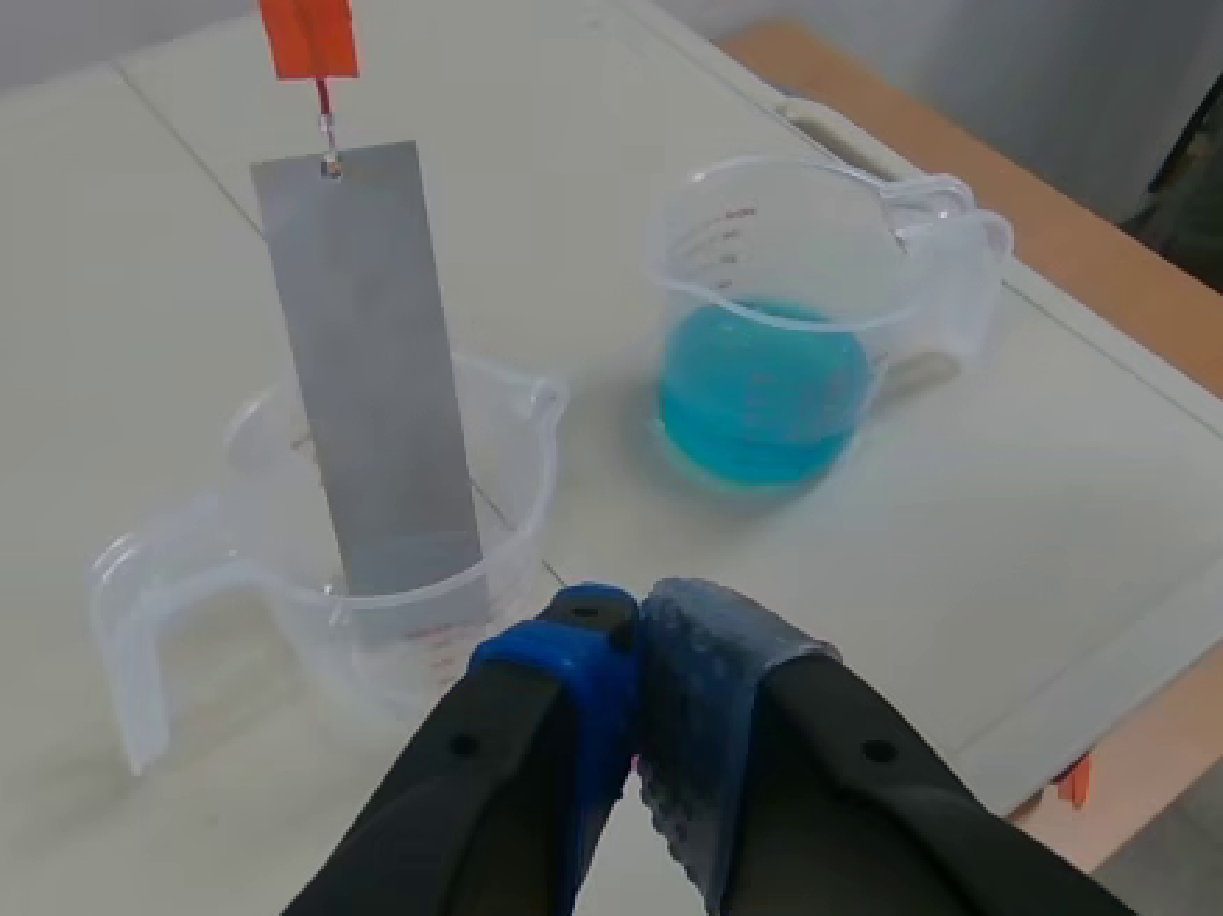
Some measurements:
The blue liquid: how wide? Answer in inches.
2.7

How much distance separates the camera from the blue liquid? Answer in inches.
14.5

